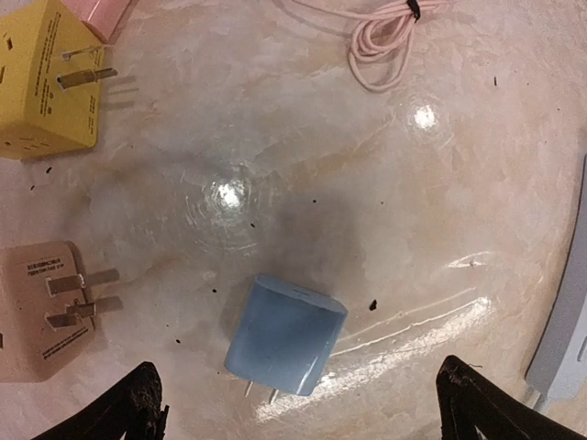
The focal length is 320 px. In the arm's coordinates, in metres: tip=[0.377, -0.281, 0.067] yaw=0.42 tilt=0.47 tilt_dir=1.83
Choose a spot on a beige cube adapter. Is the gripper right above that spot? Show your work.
Beige cube adapter: at (46, 312)
Going straight down, the gripper lands at: (292, 347)
Error right in the picture ≈ -0.105 m
Error up in the picture ≈ 0.014 m
Picture right, in the arm's axes = (cos(yaw), sin(yaw)) = (cos(0.42), sin(0.42)) = (0.913, 0.408)
Picture up, in the arm's axes = (-sin(yaw), cos(yaw)) = (-0.408, 0.913)
Move = error right × picture right + error up × picture up = -0.105 × (0.913, 0.408) + 0.014 × (-0.408, 0.913) = (-0.102, -0.030) m
New position = tip + move = (0.377, -0.281) + (-0.102, -0.030) = (0.275, -0.311) m
Distance to move = √((-0.102)² + (-0.030)²) = 0.106 m
Lined up (within 0.02 m)? 0.106 ≥ 0.02, so no
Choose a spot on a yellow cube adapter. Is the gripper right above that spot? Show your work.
Yellow cube adapter: at (51, 59)
Going straight down, the gripper lands at: (292, 347)
Error right in the picture ≈ -0.096 m
Error up in the picture ≈ 0.118 m
Picture right, in the arm's axes = (cos(yaw), sin(yaw)) = (cos(0.42), sin(0.42)) = (0.913, 0.408)
Picture up, in the arm's axes = (-sin(yaw), cos(yaw)) = (-0.408, 0.913)
Move = error right × picture right + error up × picture up = -0.096 × (0.913, 0.408) + 0.118 × (-0.408, 0.913) = (-0.136, 0.069) m
New position = tip + move = (0.377, -0.281) + (-0.136, 0.069) = (0.241, -0.212) m
Distance to move = √((-0.136)² + 0.069²) = 0.153 m
Lined up (within 0.02 m)? 0.153 ≥ 0.02, so no
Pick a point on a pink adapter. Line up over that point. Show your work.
Pink adapter: at (101, 16)
Going straight down, the gripper lands at: (292, 347)
Error right in the picture ≈ -0.094 m
Error up in the picture ≈ 0.157 m
Picture right, in the arm's axes = (cos(yaw), sin(yaw)) = (cos(0.42), sin(0.42)) = (0.913, 0.408)
Picture up, in the arm's axes = (-sin(yaw), cos(yaw)) = (-0.408, 0.913)
Move = error right × picture right + error up × picture up = -0.094 × (0.913, 0.408) + 0.157 × (-0.408, 0.913) = (-0.150, 0.105) m
New position = tip + move = (0.377, -0.281) + (-0.150, 0.105) = (0.227, -0.176) m
Distance to move = √((-0.150)² + 0.105²) = 0.183 m
Lined up before the move (within 0.02 m)? 0.183 ≥ 0.02, so no
